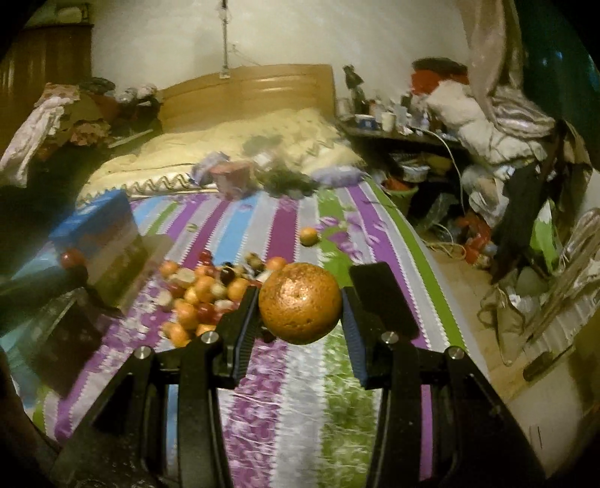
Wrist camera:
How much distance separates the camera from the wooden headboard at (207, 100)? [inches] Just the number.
58
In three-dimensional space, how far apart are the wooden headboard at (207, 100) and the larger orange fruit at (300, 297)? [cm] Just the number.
191
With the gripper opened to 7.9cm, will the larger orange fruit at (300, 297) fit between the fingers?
Yes
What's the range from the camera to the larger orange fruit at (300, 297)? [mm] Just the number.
102
